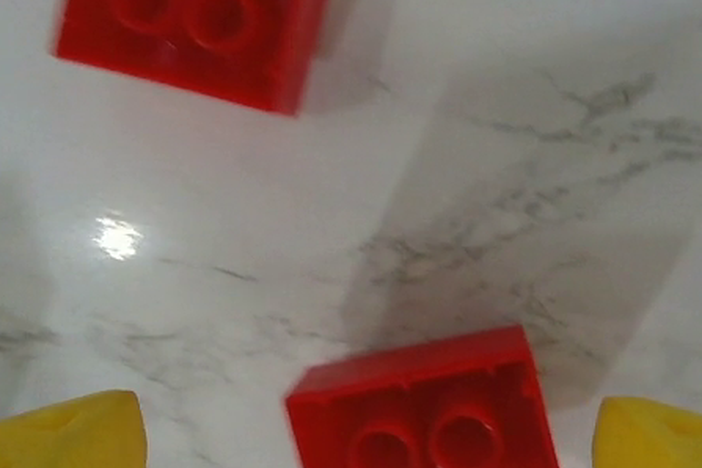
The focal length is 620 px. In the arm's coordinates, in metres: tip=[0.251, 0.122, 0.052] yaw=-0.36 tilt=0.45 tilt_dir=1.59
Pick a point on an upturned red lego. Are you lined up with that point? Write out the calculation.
Upturned red lego: at (429, 435)
Spot straight below the gripper: (393, 375)
Offset right in the picture ≈ 0.007 m
Offset up in the picture ≈ -0.011 m
Picture right, in the arm's axes = (cos(yaw), sin(yaw)) = (cos(-0.36), sin(-0.36)) = (0.936, -0.352)
Picture up, in the arm's axes = (-sin(yaw), cos(yaw)) = (0.352, 0.936)
Move = offset right · picture right + offset up · picture up = 0.007 · (0.936, -0.352) + (-0.011) · (0.352, 0.936) = (0.003, -0.013) m
Goal = tip + move = (0.251, 0.122) + (0.003, -0.013) = (0.254, 0.109) m
Distance to move = √(0.003² + (-0.013)²) = 0.013 m
Lined up (within 0.02 m)? 0.013 < 0.02, so yes
